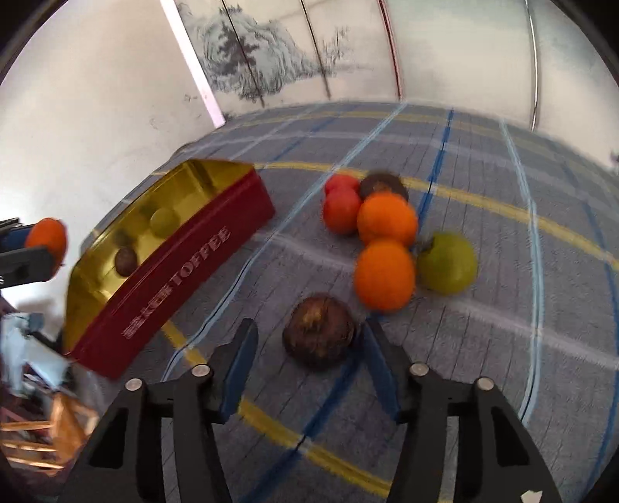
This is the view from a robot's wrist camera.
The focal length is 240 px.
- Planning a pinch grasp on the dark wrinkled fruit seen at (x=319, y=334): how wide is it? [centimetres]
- 3.2 cm
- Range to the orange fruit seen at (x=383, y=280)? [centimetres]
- 11.3 cm
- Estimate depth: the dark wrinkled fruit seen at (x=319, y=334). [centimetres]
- 10.7 cm
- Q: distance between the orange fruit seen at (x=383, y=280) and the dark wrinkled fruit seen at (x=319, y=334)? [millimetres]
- 41 mm
